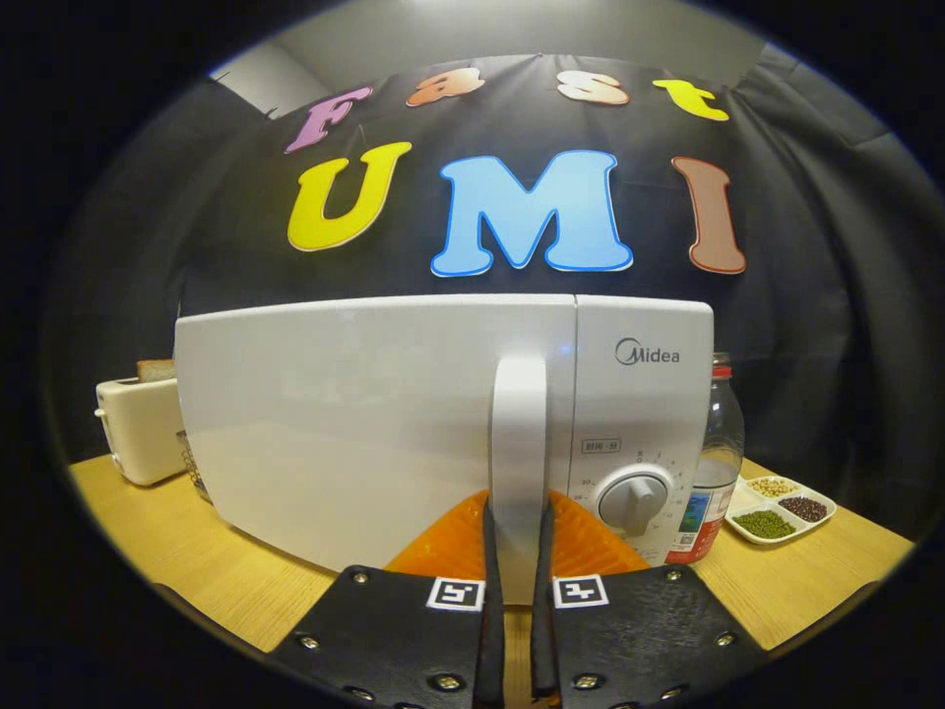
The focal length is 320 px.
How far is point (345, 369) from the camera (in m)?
0.142
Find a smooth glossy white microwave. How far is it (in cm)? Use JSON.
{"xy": [351, 422], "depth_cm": 14.4}
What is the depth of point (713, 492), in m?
0.177
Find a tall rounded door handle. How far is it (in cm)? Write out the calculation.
Position in the image: (519, 463)
Edges: (490, 478), (545, 479)
Span in pixels = sqrt((545 - 490)^2 + (479 - 478)^2) = 55 px
Physical span ≈ 2.0 cm
Depth = focal length * physical span / span in pixels = 320 * 2.0 / 55 = 11.6 cm
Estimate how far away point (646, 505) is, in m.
0.132
